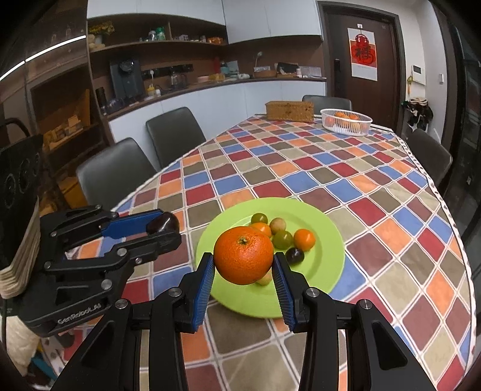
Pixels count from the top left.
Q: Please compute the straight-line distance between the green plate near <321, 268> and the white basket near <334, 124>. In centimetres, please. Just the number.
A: 71.3
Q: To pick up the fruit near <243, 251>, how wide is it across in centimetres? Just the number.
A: 3.8
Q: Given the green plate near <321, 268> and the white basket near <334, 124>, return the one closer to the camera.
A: green plate
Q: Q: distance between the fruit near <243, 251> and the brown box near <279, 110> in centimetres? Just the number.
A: 95.3
